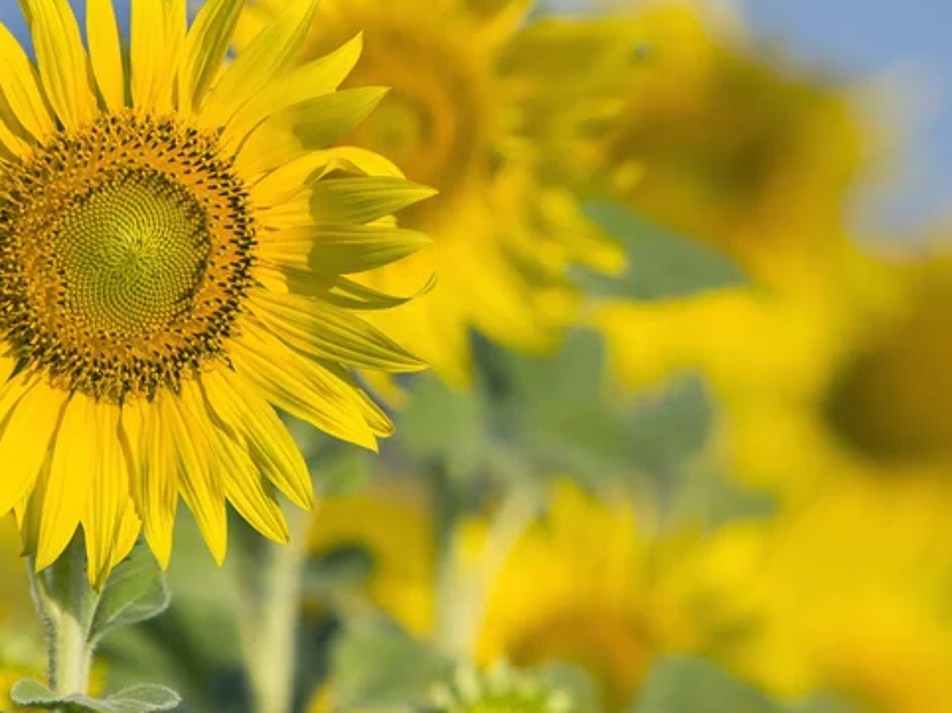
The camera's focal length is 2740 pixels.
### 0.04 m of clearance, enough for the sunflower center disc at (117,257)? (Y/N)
N.

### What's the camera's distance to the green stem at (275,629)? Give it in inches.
41.3 in.

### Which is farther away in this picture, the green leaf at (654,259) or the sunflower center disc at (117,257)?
The green leaf.

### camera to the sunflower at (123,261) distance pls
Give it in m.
0.831 m.

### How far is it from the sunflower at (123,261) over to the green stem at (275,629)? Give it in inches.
10.2 in.

